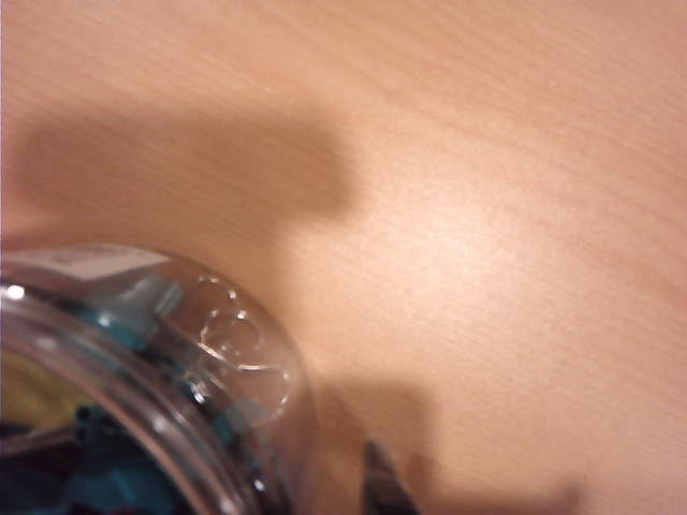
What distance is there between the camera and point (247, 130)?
0.391 feet

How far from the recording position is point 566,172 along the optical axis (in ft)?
0.39

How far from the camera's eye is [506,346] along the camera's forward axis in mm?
124

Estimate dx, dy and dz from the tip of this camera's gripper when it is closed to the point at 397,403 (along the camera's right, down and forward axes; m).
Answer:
(0.021, 0.001, 0.030)

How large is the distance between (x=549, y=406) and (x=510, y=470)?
20 millimetres

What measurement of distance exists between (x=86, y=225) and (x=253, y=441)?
6.8 centimetres

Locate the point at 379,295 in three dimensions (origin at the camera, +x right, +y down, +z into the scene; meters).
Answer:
(0.008, 0.010, 0.123)

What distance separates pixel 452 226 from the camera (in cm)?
12.1

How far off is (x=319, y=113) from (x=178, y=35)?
0.04m

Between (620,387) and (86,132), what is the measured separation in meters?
0.15

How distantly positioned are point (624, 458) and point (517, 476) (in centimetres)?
2.8

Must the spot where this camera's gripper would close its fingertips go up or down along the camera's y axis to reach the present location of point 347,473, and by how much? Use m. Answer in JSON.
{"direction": "down", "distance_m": 0.019}

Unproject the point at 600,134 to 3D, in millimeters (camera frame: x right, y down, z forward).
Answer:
(61, -29, 119)

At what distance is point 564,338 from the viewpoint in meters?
0.12

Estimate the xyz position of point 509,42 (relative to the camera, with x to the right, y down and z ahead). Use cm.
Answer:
(3.8, -5.1, 11.7)

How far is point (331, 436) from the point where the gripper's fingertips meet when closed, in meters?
0.03

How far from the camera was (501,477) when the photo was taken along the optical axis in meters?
0.13

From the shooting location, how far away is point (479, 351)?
12.4 centimetres

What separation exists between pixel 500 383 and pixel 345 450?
4.3cm

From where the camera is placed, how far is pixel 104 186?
12.0 cm

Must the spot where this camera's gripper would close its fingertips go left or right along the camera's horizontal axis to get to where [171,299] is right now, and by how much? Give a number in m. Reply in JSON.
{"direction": "left", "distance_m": 0.033}

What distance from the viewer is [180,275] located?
119mm
